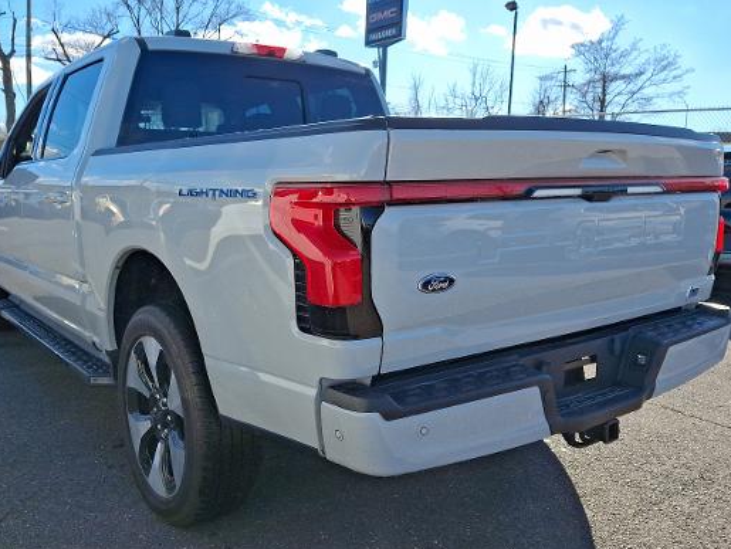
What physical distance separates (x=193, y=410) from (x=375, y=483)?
3.68ft

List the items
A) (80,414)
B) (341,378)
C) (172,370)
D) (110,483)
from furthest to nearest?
(80,414) → (110,483) → (172,370) → (341,378)

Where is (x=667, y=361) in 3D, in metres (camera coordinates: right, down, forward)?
(1.19, 0.34, 2.86)

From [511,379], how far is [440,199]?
2.09 feet

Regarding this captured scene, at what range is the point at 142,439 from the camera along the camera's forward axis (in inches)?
120

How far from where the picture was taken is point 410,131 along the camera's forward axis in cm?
210

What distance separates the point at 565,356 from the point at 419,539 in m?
0.95

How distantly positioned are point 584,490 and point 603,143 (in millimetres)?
1635

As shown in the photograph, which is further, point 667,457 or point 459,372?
point 667,457

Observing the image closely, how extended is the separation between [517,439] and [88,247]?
88.4 inches

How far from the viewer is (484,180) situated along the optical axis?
7.58 ft

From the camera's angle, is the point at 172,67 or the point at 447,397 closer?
the point at 447,397

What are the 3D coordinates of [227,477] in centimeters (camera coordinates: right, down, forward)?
(-53, 78, 271)

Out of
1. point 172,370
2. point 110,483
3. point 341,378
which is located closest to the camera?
point 341,378

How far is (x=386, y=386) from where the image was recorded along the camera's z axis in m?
2.19

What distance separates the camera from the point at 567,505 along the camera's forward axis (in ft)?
10.5

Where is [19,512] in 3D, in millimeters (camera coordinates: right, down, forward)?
(-1495, 1029, 2999)

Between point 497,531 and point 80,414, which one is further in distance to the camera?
point 80,414

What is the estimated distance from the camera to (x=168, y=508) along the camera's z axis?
284 cm

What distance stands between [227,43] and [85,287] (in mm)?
1563

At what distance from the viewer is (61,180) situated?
12.3 ft

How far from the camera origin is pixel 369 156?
204 cm

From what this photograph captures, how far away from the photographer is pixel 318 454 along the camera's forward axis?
7.30 ft
